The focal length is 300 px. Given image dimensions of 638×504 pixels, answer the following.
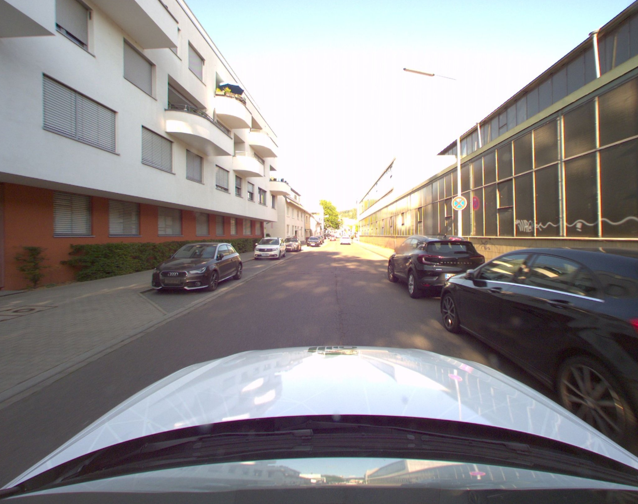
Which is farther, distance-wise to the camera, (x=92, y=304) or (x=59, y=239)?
(x=59, y=239)

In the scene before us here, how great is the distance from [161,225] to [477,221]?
15539 mm

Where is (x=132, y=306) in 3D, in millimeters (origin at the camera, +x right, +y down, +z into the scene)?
(-4297, 1220, 7162)

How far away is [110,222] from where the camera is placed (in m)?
12.9

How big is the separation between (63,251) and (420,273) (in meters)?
11.9

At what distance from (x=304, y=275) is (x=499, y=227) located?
729 centimetres

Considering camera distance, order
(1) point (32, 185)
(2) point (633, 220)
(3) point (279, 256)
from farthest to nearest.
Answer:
(3) point (279, 256), (1) point (32, 185), (2) point (633, 220)

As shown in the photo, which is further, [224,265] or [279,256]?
[279,256]

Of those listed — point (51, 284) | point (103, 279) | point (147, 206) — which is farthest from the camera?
point (147, 206)

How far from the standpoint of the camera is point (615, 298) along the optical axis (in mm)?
2173

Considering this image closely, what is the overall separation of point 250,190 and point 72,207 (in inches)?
620

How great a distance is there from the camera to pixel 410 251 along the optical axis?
318 inches

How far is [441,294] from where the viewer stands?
5.27m

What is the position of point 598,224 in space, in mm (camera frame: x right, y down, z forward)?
(6073, -585, 6310)

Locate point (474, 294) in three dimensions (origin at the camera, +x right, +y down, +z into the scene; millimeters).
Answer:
(2084, 551, 4003)

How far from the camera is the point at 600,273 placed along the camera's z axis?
2.36 metres

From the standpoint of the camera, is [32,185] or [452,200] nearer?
[32,185]

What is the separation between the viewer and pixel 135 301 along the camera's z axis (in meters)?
7.70

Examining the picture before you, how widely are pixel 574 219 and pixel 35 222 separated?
1538 centimetres

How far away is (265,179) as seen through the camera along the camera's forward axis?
30.3 meters

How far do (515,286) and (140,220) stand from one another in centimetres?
1566

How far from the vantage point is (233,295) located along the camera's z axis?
8.51 meters

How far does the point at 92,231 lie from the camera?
39.1ft
